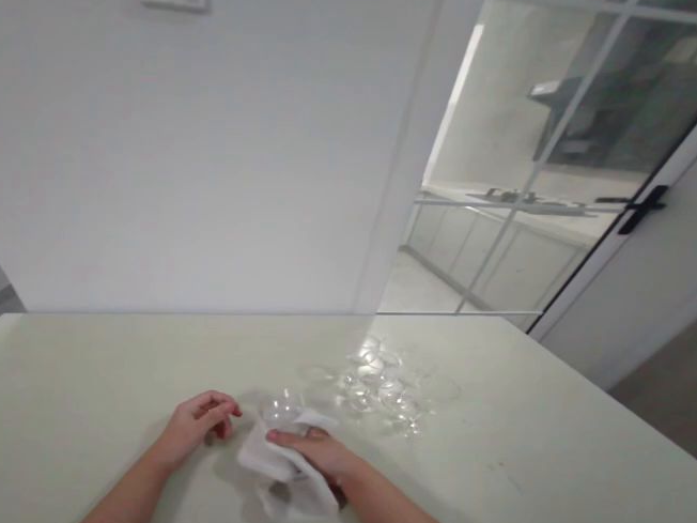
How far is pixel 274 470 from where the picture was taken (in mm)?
325

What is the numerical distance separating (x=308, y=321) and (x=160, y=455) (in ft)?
1.540

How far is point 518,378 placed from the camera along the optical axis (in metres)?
0.696

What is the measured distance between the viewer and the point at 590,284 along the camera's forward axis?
1269 millimetres

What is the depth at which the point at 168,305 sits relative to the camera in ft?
2.364

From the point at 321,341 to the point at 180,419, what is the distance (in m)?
0.359

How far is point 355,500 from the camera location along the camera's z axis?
338 mm

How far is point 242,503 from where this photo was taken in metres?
0.322

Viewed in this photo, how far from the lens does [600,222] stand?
2.081 metres

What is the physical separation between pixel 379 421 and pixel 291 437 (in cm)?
20.2

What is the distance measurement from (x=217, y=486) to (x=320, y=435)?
0.152 meters

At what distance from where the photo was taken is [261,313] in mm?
777

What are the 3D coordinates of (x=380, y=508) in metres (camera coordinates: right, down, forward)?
(0.038, 0.367, 0.330)

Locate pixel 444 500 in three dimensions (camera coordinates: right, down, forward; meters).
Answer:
(0.124, 0.400, 0.386)

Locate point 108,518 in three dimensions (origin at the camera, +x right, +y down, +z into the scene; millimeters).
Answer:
(-240, 342, 250)

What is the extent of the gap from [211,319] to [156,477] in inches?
18.22

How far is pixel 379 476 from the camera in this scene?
0.361 metres
